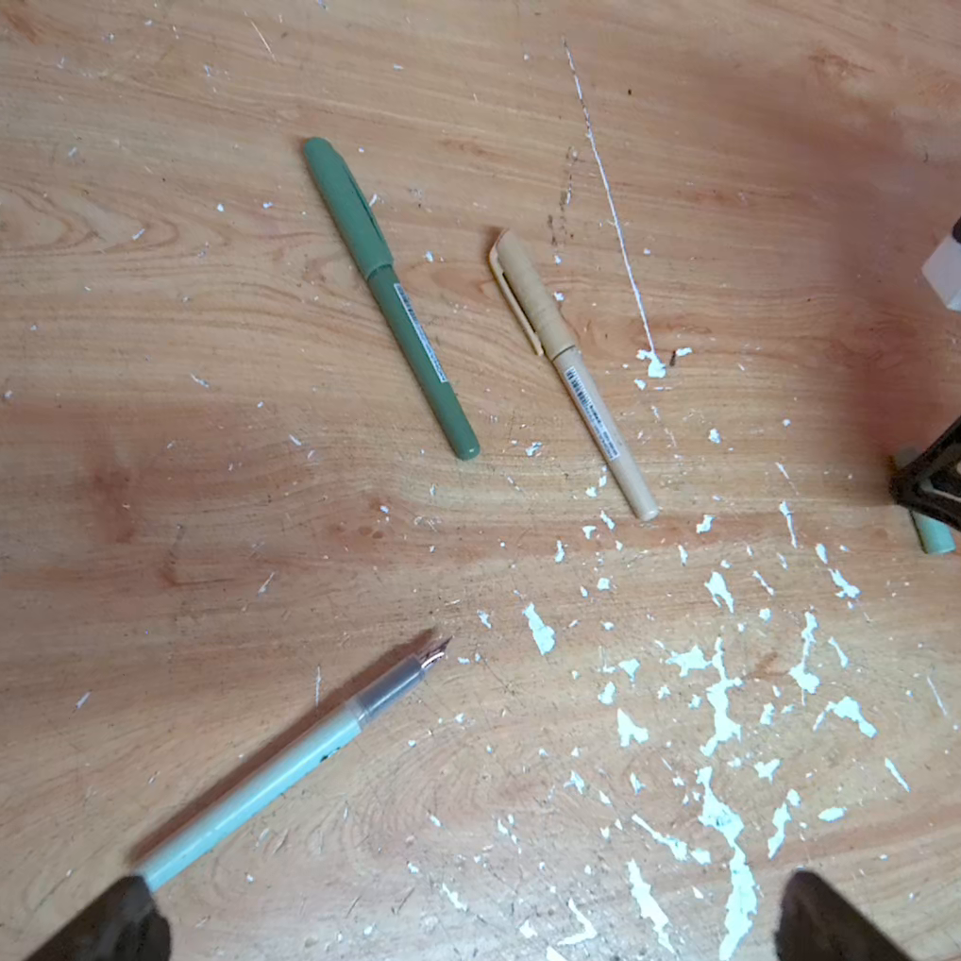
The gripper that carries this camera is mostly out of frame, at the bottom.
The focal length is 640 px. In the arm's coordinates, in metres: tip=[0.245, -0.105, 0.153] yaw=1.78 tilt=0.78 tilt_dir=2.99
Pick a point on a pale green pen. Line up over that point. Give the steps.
Pale green pen: pixel (267, 777)
Spot straight below the gripper: (321, 801)
Gap right in the image ≈ -0.020 m
Gap up in the image ≈ 0.009 m
Image right, in the arm's axes = (cos(yaw), sin(yaw)) = (cos(1.78), sin(1.78)) = (-0.208, 0.978)
Image up, in the arm's axes = (-sin(yaw), cos(yaw)) = (-0.978, -0.208)
Move = gap right × image right + gap up × image up = -0.020 × (-0.208, 0.978) + 0.009 × (-0.978, -0.208) = (-0.005, -0.021) m
Goal = tip + move = (0.245, -0.105) + (-0.005, -0.021) = (0.240, -0.126) m
Length of the move = √((-0.005)² + (-0.021)²) = 0.022 m
Lined up already (within 0.02 m)? 0.022 ≥ 0.02, so no
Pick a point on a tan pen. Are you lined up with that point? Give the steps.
Tan pen: pixel (569, 373)
Spot straight below the gripper: (321, 801)
Gap right in the image ≈ 0.101 m
Gap up in the image ≈ 0.167 m
Image right, in the arm's axes = (cos(yaw), sin(yaw)) = (cos(1.78), sin(1.78)) = (-0.208, 0.978)
Image up, in the arm's axes = (-sin(yaw), cos(yaw)) = (-0.978, -0.208)
Move = gap right × image right + gap up × image up = 0.101 × (-0.208, 0.978) + 0.167 × (-0.978, -0.208) = (-0.184, 0.064) m
Goal = tip + move = (0.245, -0.105) + (-0.184, 0.064) = (0.061, -0.041) m
Length of the move = √((-0.184)² + 0.064²) = 0.195 m
Lined up (within 0.02 m)? 0.195 ≥ 0.02, so no
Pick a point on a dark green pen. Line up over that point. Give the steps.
Dark green pen: pixel (388, 294)
Spot straight below the gripper: (321, 801)
Gap right in the image ≈ 0.017 m
Gap up in the image ≈ 0.185 m
Image right, in the arm's axes = (cos(yaw), sin(yaw)) = (cos(1.78), sin(1.78)) = (-0.208, 0.978)
Image up, in the arm's axes = (-sin(yaw), cos(yaw)) = (-0.978, -0.208)
Move = gap right × image right + gap up × image up = 0.017 × (-0.208, 0.978) + 0.185 × (-0.978, -0.208) = (-0.184, -0.022) m
Goal = tip + move = (0.245, -0.105) + (-0.184, -0.022) = (0.061, -0.127) m
Length of the move = √((-0.184)² + (-0.022)²) = 0.185 m
Lined up already (within 0.02 m)? 0.185 ≥ 0.02, so no
